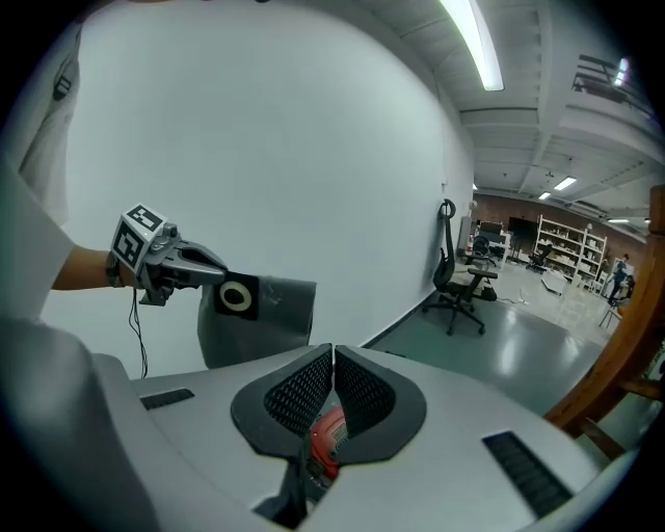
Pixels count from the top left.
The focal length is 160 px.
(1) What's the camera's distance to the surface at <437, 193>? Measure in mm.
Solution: Its depth is about 1146 mm.
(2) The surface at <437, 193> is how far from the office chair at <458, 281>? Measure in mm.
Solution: roughly 766 mm
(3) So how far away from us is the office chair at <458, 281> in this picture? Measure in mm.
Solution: Around 1102 mm.
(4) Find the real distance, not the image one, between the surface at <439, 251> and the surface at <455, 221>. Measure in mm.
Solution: The distance is about 621 mm.
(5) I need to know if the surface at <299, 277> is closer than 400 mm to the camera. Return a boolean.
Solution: false
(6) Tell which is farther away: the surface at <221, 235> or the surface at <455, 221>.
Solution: Looks like the surface at <455, 221>.
